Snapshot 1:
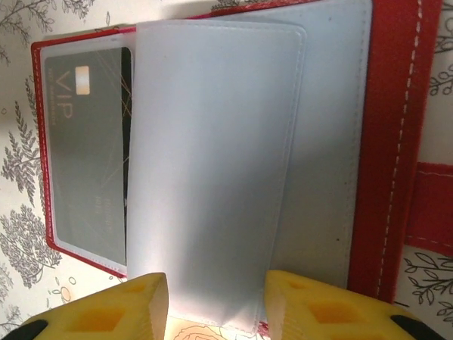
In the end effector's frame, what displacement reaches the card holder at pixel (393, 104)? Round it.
Right by 2 in, up by 2 in, forward by 0 in.
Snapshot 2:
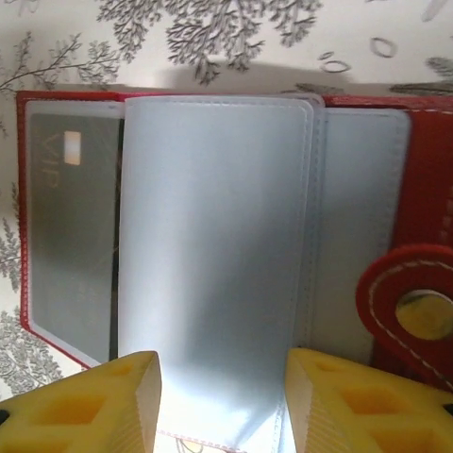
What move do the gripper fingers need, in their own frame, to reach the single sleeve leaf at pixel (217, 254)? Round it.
Left by 0 in, up by 1 in, forward by 1 in.
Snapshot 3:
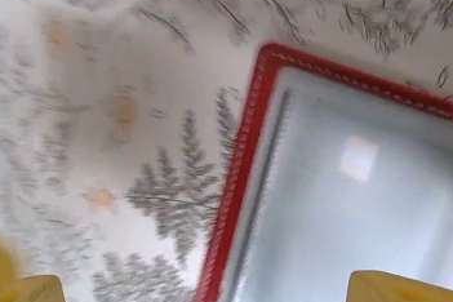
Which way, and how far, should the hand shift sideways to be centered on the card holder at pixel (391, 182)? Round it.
Right by 2 in.
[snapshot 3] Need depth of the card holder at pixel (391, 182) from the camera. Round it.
5 in.
